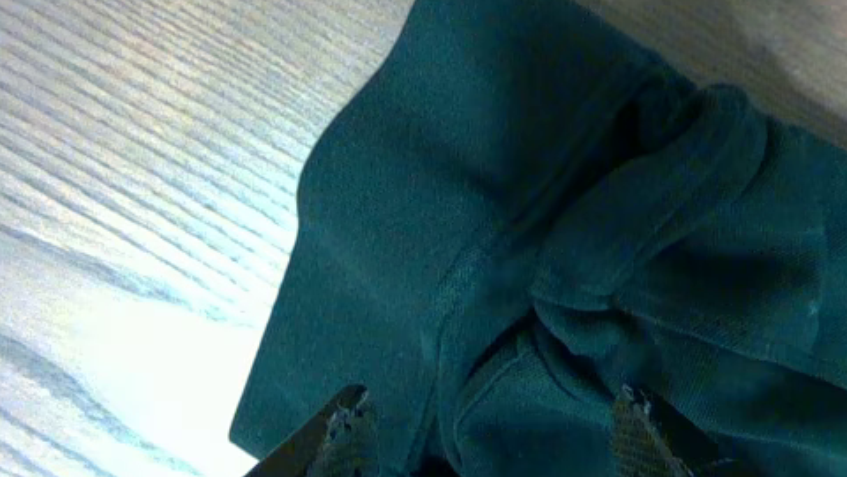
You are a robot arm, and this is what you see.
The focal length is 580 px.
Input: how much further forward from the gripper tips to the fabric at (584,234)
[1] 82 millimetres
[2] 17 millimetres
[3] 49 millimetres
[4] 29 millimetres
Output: [1]
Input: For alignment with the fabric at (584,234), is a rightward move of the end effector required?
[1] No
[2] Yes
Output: [2]
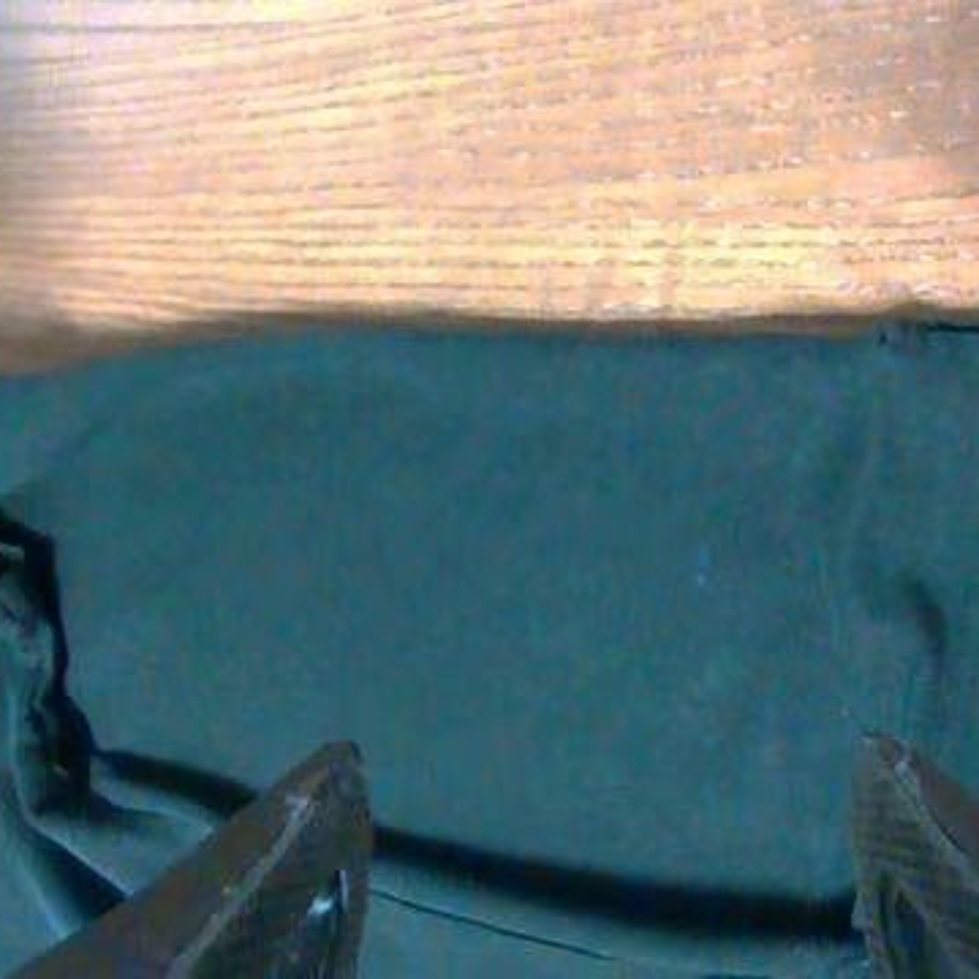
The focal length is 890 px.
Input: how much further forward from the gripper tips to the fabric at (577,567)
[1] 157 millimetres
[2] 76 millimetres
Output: [1]
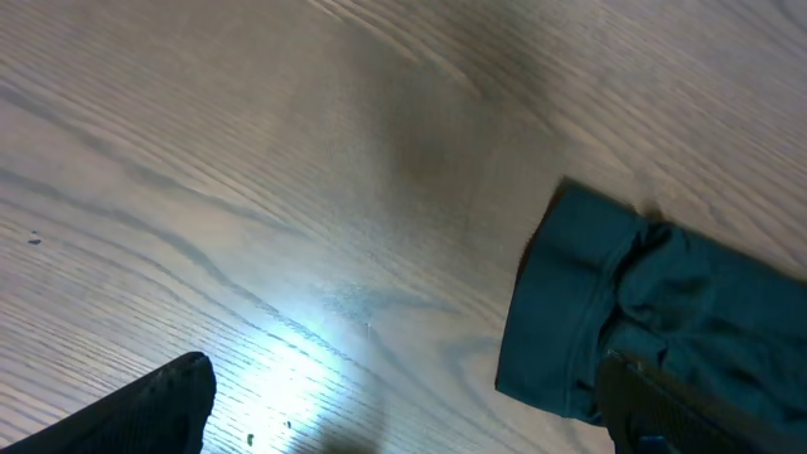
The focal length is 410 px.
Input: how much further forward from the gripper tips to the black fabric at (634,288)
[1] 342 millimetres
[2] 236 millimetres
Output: [2]
